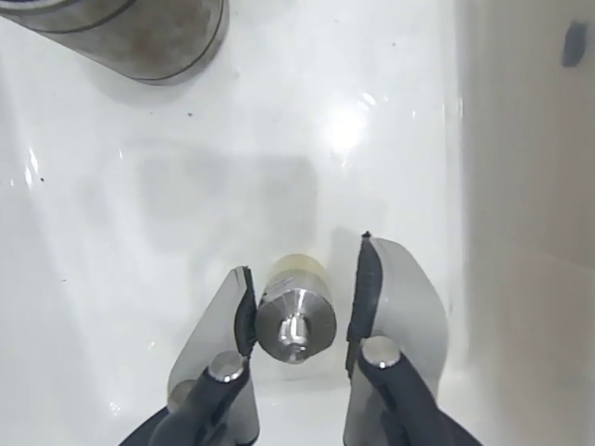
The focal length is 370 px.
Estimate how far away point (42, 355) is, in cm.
16.1
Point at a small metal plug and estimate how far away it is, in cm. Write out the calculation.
Location: (293, 324)
Opposite edges: (258, 309), (332, 309)
Size in the image = 332 - 258 = 74 px
Actual size ≈ 2.2 cm
Depth = focal length × actual size / size in the image = 370 × 2.2 / 74 = 11.0 cm
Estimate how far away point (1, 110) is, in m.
0.13
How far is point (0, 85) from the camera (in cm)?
13.2
